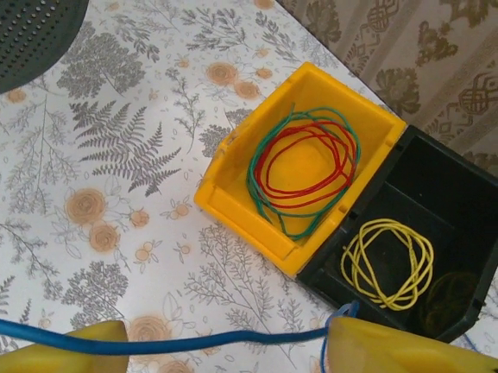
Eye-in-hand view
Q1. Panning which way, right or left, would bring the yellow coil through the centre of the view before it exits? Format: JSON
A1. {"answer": "right"}

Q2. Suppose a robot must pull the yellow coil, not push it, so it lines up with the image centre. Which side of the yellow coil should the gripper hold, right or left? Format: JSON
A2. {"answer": "left"}

